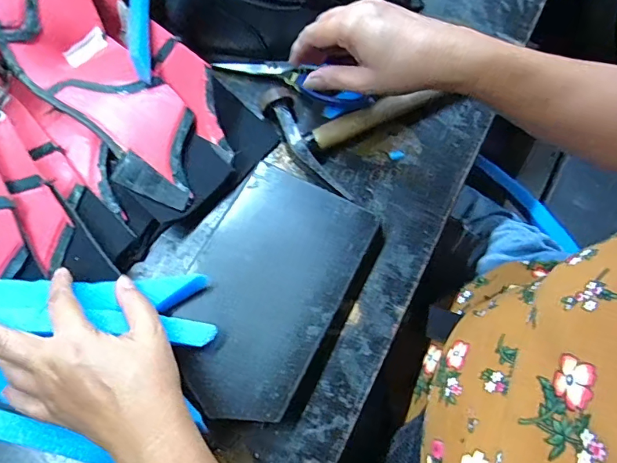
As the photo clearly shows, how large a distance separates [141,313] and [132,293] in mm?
21

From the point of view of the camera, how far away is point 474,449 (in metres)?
0.287

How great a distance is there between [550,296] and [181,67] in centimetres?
36.4

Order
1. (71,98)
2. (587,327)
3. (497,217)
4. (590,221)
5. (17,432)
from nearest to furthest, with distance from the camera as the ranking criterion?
(587,327) → (17,432) → (71,98) → (497,217) → (590,221)

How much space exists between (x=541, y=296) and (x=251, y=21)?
363 mm

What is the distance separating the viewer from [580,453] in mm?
222

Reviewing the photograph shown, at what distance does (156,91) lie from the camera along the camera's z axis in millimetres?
412

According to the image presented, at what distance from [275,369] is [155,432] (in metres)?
0.103

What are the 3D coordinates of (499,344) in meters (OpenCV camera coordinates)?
(0.149, 0.088, 0.341)

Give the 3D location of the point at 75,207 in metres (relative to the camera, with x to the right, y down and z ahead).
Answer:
(-0.203, -0.021, 0.383)

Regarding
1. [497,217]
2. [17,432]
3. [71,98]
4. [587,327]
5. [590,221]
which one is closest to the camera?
[587,327]

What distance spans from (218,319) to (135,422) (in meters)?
0.102

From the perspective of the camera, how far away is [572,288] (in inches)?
10.56

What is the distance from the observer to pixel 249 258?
387 mm

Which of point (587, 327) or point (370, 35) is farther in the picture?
point (370, 35)

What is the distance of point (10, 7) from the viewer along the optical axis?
0.384m

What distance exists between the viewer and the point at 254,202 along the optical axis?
404mm

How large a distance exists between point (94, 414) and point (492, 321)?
30.8 centimetres

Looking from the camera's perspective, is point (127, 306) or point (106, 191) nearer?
point (127, 306)

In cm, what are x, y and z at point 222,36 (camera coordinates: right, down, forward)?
(-9.1, -20.9, 47.0)

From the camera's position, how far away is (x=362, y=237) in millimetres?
394

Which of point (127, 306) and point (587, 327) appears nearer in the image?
point (587, 327)

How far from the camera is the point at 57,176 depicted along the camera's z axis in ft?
1.263
